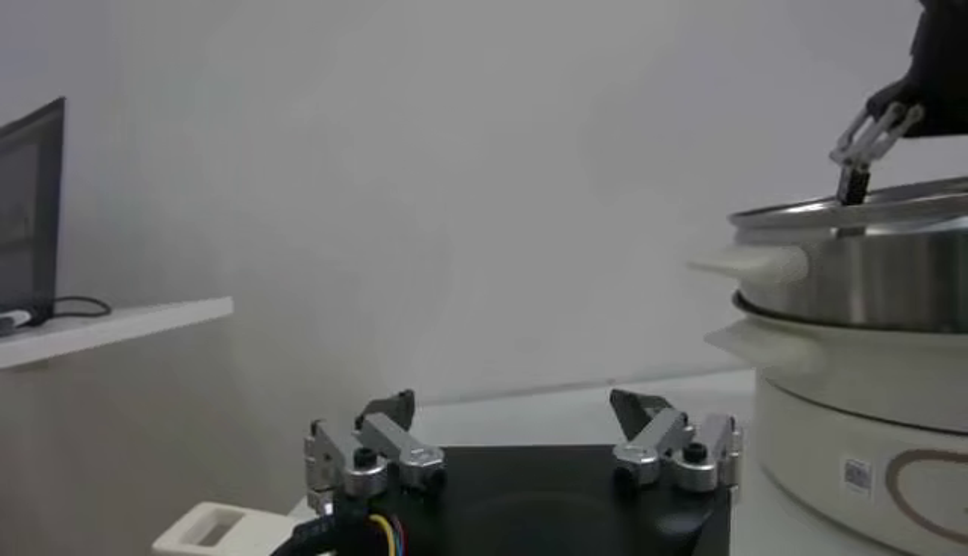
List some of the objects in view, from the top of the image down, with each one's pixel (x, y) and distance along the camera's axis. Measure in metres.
- black monitor: [32, 145]; 0.564 m
- stainless steel steamer pot: [896, 260]; 0.265 m
- white plastic handle: [760, 265]; 0.316 m
- white electric cooker: [853, 330]; 0.282 m
- white wall shelf: [56, 337]; 0.361 m
- white plastic handle: [766, 348]; 0.325 m

